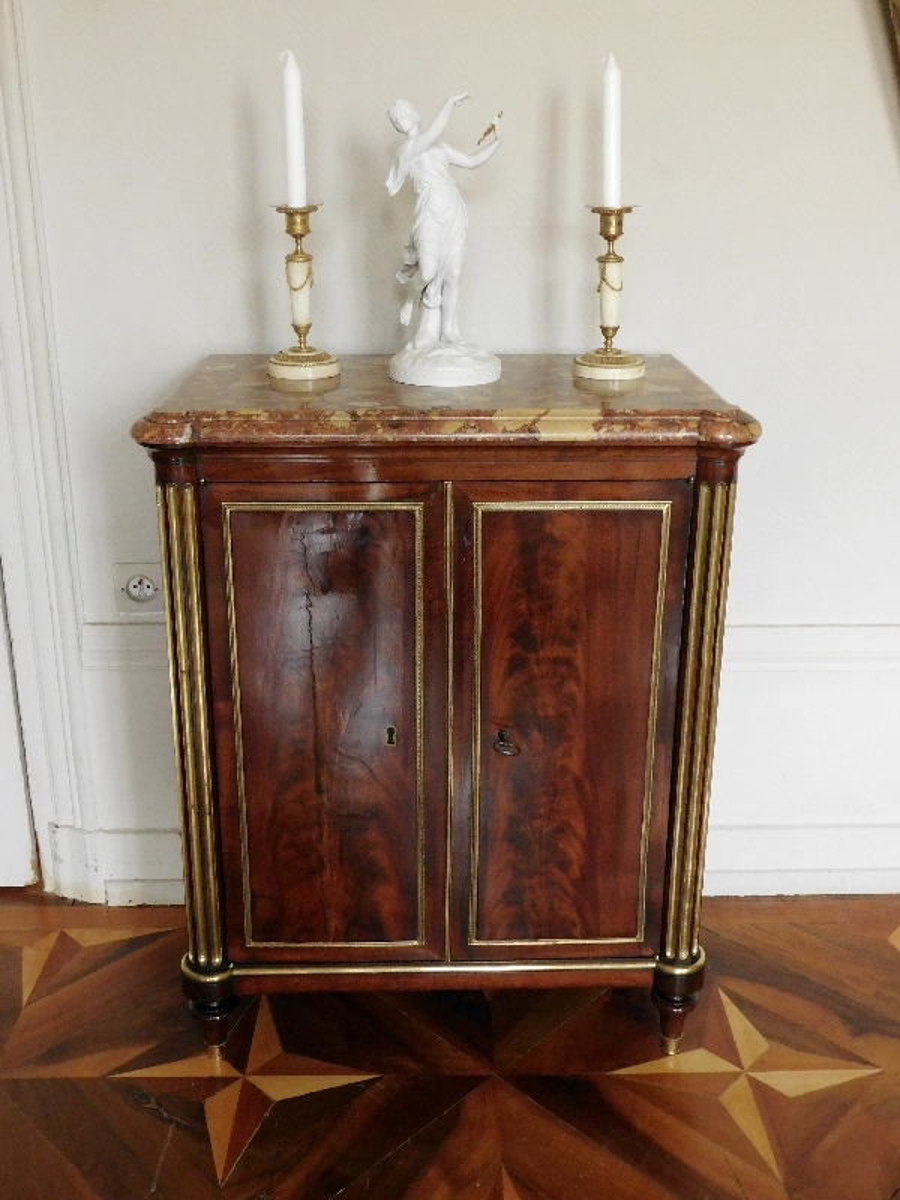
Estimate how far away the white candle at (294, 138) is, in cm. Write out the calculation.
Opposite edges: (290, 52), (298, 207)
Physical size ≈ 21.2 cm
Size in pixels = √((298 - 290)² + (207 - 52)²) = 155 px
Focal length ≈ 1100 px
Depth = focal length × physical size / size in pixels = 1100 × 21.2 / 155 = 150.5 cm
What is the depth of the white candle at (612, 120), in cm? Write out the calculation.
Opposite edges: (612, 54), (612, 207)
Physical size ≈ 21.2 cm
Size in pixels = 207 - 54 = 153 px
Depth = focal length × physical size / size in pixels = 1100 × 21.2 / 153 = 152.4 cm
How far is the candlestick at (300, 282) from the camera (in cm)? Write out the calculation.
Opposite edges: (306, 204), (306, 384)
Physical size ≈ 26.0 cm
Size in pixels = 384 - 204 = 180 px
Depth = focal length × physical size / size in pixels = 1100 × 26.0 / 180 = 158.9 cm
